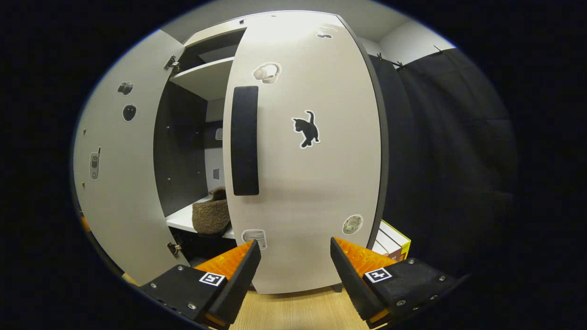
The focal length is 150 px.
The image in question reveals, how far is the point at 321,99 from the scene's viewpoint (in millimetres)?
200

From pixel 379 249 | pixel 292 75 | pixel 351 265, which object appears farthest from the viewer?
pixel 379 249

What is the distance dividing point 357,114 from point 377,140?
5.8 cm

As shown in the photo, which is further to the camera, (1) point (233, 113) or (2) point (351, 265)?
(1) point (233, 113)

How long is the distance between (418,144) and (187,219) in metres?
1.115

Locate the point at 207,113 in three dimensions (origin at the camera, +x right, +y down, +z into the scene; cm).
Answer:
(-35.8, -25.2, 52.5)

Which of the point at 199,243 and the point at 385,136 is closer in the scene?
the point at 385,136

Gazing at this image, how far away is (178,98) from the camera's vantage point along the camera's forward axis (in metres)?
0.318

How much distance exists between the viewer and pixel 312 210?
0.211 m

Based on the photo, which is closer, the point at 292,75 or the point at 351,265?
the point at 351,265

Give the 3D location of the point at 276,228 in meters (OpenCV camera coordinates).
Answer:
(-0.026, 0.109, 0.208)

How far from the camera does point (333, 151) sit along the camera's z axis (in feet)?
0.677

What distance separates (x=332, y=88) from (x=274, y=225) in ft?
0.836

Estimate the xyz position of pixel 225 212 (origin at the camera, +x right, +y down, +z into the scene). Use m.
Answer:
(-0.115, 0.089, 0.223)

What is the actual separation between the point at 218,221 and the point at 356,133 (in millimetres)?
274

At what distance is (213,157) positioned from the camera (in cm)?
56.0

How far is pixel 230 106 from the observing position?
186 mm

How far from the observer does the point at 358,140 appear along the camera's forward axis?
211 millimetres

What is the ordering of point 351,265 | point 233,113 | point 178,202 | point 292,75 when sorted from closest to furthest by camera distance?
point 351,265 < point 233,113 < point 292,75 < point 178,202

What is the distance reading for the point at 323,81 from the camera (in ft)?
0.652

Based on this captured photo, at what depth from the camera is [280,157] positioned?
199 millimetres

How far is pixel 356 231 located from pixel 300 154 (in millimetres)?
184

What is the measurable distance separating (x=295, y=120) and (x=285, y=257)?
0.827 ft
